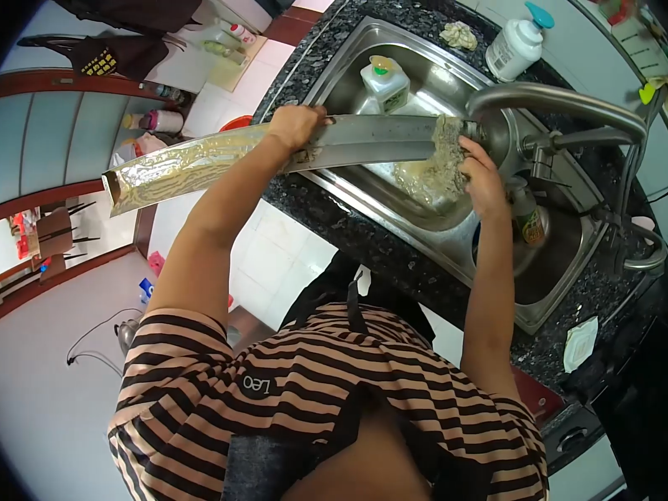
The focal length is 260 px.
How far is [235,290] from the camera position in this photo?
1661 mm

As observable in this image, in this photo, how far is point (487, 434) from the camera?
0.154m

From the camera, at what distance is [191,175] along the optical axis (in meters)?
0.450

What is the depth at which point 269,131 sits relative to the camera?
410 millimetres

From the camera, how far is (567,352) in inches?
17.34

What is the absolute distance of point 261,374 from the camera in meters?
0.209

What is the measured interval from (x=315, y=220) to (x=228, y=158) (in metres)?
0.230

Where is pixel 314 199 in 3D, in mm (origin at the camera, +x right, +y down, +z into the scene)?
(-42, -107, 527)

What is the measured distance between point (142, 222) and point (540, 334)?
2.600 metres

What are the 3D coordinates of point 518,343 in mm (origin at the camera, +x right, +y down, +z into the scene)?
(476, 240, 503)

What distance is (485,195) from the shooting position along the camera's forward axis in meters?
0.343

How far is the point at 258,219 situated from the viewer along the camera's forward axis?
1468 millimetres

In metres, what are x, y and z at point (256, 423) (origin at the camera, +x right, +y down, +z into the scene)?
(-0.064, 0.138, 0.164)

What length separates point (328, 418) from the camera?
0.180 meters

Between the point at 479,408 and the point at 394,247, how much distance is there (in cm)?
37.3
